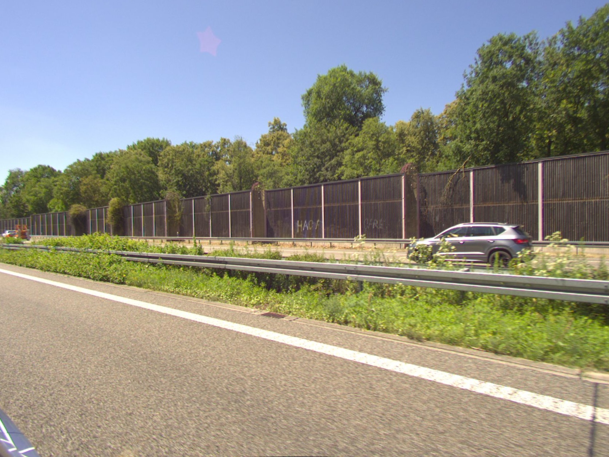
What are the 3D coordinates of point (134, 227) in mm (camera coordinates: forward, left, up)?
(55896, 25166, 149)

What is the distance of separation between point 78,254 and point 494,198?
23343 millimetres

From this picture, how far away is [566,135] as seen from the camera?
22593 millimetres

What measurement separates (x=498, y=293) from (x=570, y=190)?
65.5 feet

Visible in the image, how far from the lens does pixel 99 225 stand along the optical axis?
6307 centimetres

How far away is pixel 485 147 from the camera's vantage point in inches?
1217

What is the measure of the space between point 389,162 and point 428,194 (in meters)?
5.91

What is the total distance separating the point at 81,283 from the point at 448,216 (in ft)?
75.4

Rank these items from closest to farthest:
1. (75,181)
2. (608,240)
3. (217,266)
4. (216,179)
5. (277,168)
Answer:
(217,266) < (608,240) < (277,168) < (216,179) < (75,181)

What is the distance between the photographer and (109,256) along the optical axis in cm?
1303

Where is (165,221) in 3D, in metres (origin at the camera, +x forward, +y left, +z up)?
(48.03, 17.73, 0.90)

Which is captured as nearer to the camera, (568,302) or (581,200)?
(568,302)

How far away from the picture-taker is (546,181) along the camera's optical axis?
22328mm

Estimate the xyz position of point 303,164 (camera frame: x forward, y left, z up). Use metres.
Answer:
(46.62, 0.16, 7.67)

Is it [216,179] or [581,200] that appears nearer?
[581,200]

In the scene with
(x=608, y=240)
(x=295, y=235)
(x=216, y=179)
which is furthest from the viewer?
(x=216, y=179)

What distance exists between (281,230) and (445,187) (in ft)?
53.4

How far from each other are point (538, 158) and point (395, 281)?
2459cm

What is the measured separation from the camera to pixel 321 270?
7877mm

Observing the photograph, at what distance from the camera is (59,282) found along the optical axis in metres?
11.4

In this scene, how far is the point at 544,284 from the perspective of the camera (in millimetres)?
5449

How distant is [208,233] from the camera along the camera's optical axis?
144ft

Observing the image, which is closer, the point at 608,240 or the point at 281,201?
the point at 608,240
